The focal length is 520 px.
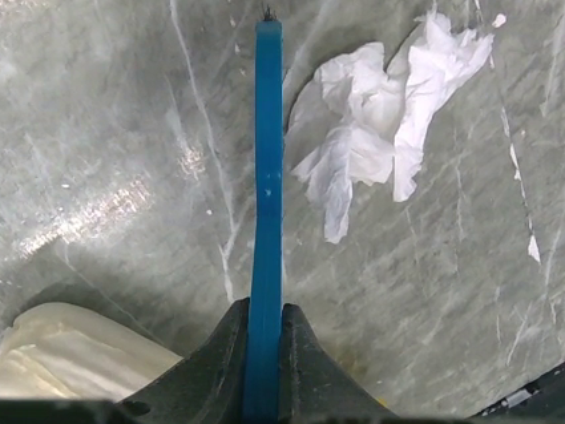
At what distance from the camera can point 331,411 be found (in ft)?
0.237

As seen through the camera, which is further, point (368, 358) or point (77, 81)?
point (368, 358)

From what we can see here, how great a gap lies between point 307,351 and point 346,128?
167 millimetres

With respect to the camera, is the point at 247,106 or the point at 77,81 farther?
the point at 247,106

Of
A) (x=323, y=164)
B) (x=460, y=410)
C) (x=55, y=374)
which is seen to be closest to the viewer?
(x=55, y=374)

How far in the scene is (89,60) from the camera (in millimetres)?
213

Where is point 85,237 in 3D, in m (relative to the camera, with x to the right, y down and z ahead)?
(-0.091, 0.012, 0.241)

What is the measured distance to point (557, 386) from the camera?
0.375 metres

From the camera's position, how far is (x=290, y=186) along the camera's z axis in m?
0.257

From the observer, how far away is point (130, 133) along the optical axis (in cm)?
22.9

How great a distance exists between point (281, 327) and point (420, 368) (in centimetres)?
25.1

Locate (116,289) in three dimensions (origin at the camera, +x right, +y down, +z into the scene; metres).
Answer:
(-0.082, 0.038, 0.255)

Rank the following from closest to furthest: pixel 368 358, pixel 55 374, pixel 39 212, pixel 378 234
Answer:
pixel 55 374, pixel 39 212, pixel 378 234, pixel 368 358

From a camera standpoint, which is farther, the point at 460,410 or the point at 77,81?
the point at 460,410

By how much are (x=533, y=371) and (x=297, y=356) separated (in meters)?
0.333

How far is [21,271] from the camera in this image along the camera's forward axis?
0.240m

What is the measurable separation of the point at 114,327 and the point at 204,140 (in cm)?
9.6

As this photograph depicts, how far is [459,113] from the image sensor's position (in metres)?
0.265

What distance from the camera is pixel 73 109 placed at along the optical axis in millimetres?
219

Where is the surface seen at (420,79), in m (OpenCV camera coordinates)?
(0.065, -0.062, 0.247)

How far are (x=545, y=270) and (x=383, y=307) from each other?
0.112 meters

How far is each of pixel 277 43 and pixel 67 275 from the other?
0.506ft

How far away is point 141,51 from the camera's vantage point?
0.712 feet
